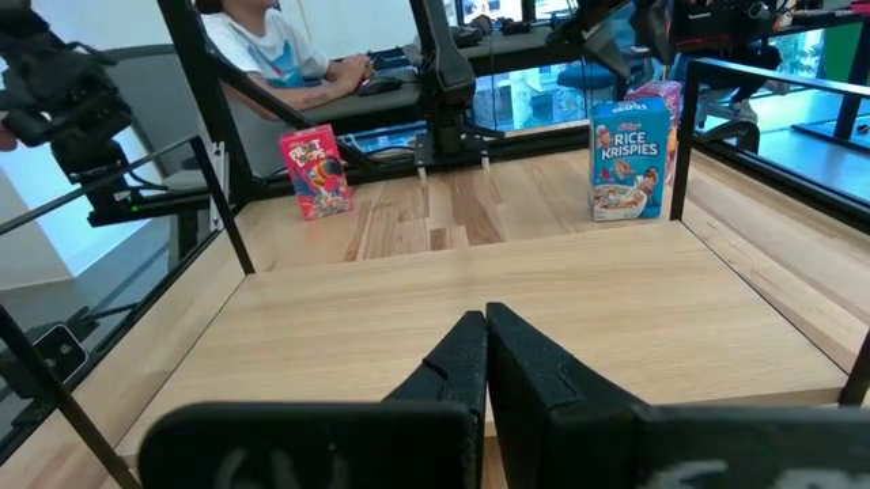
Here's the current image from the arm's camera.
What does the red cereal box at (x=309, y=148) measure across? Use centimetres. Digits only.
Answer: 7.2
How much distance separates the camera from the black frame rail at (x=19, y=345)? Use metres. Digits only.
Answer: 0.232
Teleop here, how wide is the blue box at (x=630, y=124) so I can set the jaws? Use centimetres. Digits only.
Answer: 7.6
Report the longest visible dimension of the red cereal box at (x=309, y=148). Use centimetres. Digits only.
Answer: 12.2
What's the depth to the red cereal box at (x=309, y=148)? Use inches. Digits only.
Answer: 24.0
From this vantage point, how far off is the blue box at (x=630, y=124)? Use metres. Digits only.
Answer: 0.450
